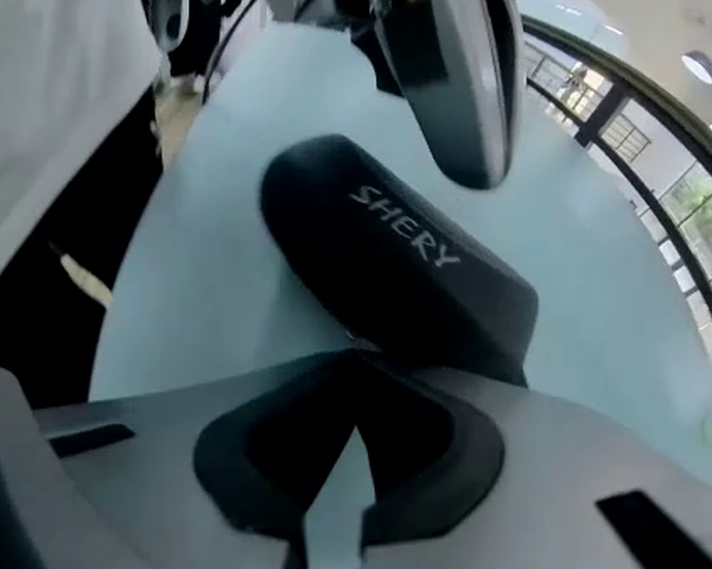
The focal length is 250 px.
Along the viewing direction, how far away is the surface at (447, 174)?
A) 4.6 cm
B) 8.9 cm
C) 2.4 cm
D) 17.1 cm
B) 8.9 cm
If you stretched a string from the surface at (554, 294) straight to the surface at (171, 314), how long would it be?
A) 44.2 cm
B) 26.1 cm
B) 26.1 cm
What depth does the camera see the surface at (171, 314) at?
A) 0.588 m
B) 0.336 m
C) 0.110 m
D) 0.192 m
C) 0.110 m
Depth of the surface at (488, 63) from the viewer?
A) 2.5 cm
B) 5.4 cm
B) 5.4 cm
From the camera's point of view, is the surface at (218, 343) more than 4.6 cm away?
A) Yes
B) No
A) Yes
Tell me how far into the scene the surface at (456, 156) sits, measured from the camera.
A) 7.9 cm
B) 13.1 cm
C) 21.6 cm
A) 7.9 cm
